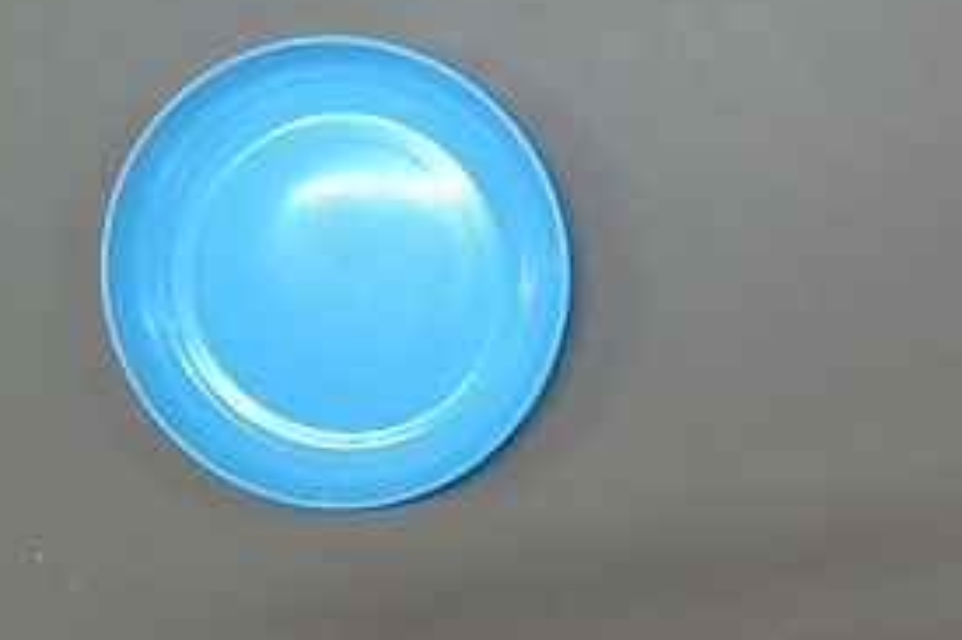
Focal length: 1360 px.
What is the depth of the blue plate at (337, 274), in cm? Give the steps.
Physical size ≈ 20.0 cm
Edge pixels: (168, 104), (505, 440)
Apparent size = √((505 - 168)² + (440 - 104)²) = 476 px
Distance from the camera = focal length · physical size / apparent size = 1360 · 20.0 / 476 = 57.1 cm
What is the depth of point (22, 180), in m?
0.592
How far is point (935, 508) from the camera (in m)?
0.600
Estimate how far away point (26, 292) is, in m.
0.597
